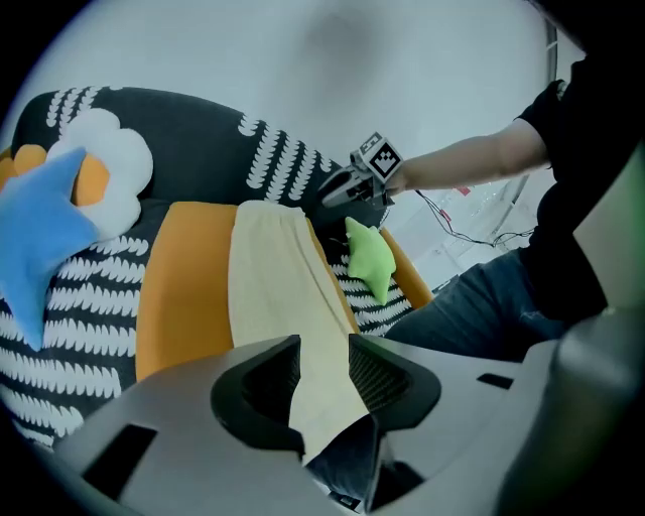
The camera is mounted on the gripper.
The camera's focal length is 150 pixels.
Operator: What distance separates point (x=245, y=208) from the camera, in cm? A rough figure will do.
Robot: 26 centimeters
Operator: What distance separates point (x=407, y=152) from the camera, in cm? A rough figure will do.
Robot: 57 centimeters
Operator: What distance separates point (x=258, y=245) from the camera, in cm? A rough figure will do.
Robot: 23 centimeters
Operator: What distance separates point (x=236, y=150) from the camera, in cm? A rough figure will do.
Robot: 31 centimeters
